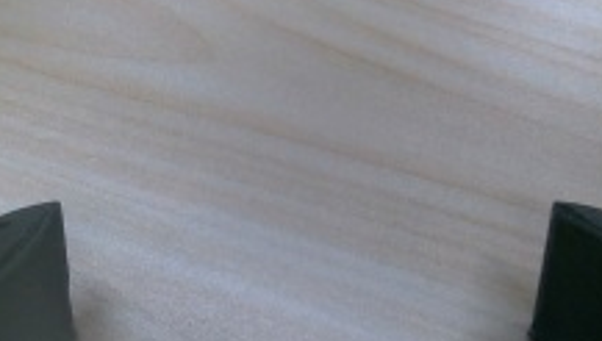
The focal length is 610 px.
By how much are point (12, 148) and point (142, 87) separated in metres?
0.03

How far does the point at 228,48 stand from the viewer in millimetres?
132

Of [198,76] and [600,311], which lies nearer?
[600,311]

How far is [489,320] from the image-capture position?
4.13 inches

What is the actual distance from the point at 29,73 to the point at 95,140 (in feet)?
0.08

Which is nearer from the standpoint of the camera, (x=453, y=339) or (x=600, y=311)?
(x=600, y=311)

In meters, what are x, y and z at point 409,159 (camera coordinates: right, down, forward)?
(0.021, -0.002, 0.121)

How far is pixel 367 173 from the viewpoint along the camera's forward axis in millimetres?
118

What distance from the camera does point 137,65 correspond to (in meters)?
0.13

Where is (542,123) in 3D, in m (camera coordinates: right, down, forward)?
(0.049, -0.009, 0.127)

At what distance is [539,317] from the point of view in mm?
102

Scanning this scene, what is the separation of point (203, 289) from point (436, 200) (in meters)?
0.05

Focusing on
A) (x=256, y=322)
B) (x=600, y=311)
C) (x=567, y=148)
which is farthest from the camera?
(x=567, y=148)

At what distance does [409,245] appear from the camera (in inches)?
4.38

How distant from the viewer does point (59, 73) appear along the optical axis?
12.6cm

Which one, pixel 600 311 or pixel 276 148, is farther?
pixel 276 148

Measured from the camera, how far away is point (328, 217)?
0.370 ft

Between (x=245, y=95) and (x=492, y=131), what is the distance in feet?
0.17

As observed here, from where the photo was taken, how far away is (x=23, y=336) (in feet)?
0.22

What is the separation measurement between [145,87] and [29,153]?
2.7cm

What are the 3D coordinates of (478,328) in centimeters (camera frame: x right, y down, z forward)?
(3.0, 2.7, 10.4)

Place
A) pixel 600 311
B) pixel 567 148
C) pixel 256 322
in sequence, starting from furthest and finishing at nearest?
1. pixel 567 148
2. pixel 256 322
3. pixel 600 311
